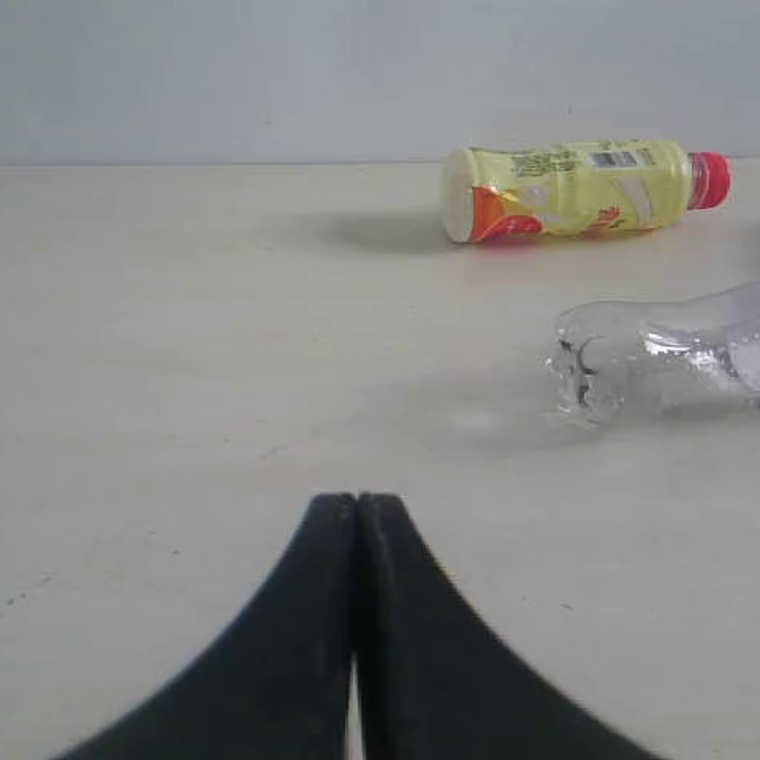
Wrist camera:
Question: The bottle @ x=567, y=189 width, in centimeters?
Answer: 6.1 centimeters.

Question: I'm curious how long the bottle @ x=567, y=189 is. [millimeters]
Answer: 200 millimeters.

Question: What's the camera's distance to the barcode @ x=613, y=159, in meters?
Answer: 0.524 meters.

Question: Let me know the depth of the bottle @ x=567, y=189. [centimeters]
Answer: 51.9 centimeters.

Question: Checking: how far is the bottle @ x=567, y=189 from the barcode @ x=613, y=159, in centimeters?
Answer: 3.8 centimeters.

